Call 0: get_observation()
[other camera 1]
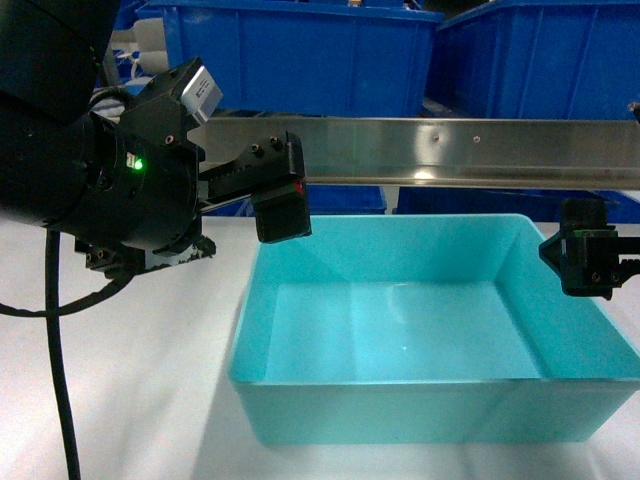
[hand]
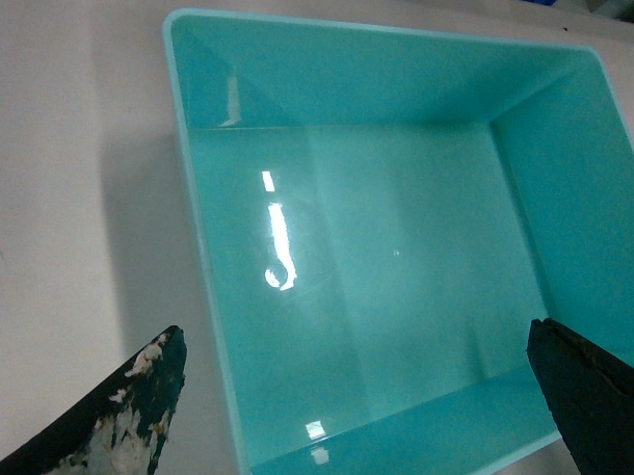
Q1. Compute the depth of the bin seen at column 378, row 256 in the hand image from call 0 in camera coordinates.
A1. 31.1 centimeters

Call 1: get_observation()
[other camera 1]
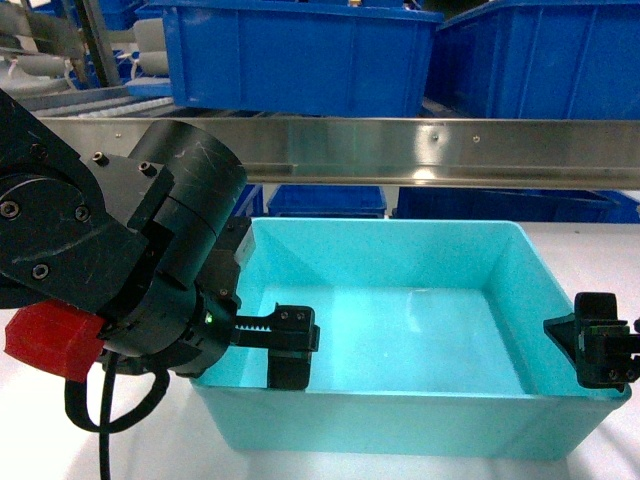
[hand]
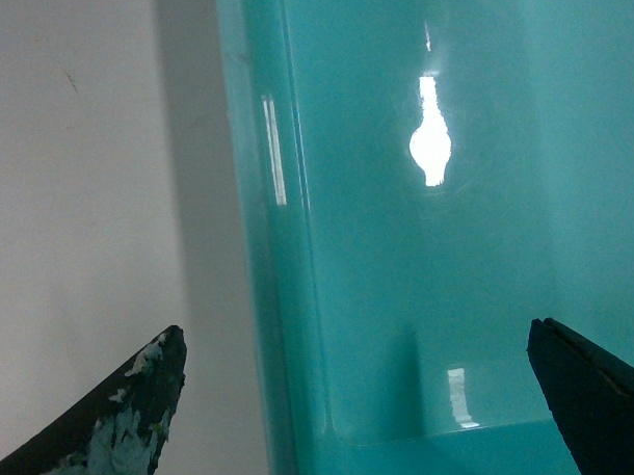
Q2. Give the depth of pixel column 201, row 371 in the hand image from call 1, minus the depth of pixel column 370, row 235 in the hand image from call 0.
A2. -15.7 centimeters

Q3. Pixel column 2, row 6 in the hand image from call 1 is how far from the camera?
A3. 16.2 centimeters

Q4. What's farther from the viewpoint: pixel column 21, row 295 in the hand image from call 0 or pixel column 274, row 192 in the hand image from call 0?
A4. pixel column 274, row 192 in the hand image from call 0

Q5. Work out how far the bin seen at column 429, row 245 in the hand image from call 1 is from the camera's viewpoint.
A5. 15.8 centimeters

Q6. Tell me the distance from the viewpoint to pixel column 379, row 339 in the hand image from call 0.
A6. 29.3 centimeters

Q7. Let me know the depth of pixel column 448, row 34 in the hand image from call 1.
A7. 16.4 centimeters

